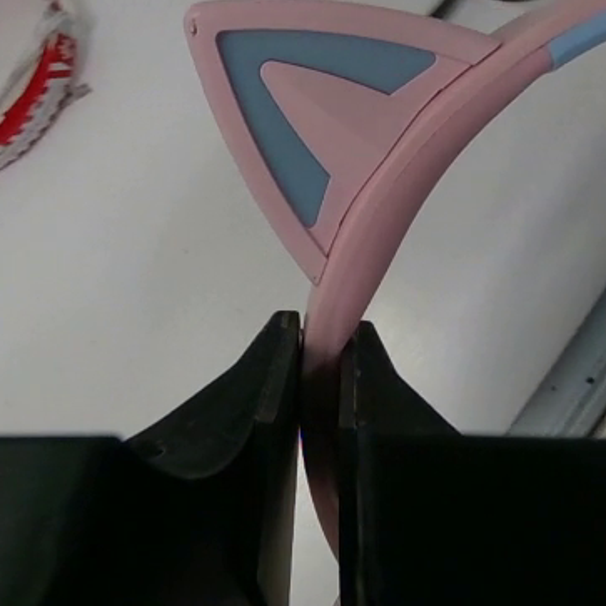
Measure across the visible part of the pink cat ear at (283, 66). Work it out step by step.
Real size ~ 3.9 cm
Opposite edges: (202, 4), (390, 148)
Size in pixels = sqrt((390 - 202)**2 + (148 - 4)**2) = 237 px
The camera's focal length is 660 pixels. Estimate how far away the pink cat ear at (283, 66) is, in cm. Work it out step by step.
Depth = focal length * real size / size in pixels = 660 * 3.9 / 237 = 10.9 cm
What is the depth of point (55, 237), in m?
0.470
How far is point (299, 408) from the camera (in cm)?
10.3
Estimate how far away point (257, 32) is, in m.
0.107
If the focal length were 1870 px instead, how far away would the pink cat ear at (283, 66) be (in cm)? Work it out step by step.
Depth = focal length * real size / size in pixels = 1870 * 3.9 / 237 = 30.8 cm
